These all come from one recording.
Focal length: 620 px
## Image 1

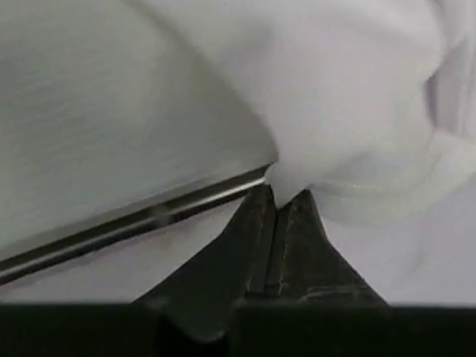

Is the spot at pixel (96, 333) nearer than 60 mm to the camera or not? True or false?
True
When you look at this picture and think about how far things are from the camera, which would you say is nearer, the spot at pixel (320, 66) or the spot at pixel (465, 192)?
spot at pixel (320, 66)
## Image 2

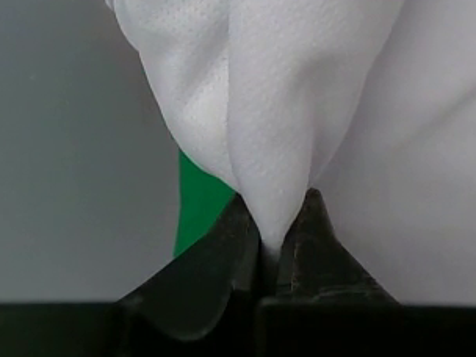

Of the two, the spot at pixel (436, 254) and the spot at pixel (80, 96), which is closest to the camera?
spot at pixel (436, 254)
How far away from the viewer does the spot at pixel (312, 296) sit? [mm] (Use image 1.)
83
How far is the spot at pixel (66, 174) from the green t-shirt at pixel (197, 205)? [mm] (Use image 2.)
78
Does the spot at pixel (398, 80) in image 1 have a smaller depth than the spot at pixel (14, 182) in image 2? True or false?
True
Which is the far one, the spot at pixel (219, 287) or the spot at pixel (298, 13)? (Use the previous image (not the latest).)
spot at pixel (298, 13)
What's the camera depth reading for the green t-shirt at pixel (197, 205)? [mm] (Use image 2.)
361
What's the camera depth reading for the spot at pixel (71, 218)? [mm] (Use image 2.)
371
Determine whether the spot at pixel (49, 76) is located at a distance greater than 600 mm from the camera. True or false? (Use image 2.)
False
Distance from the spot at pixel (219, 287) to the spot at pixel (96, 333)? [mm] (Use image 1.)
53
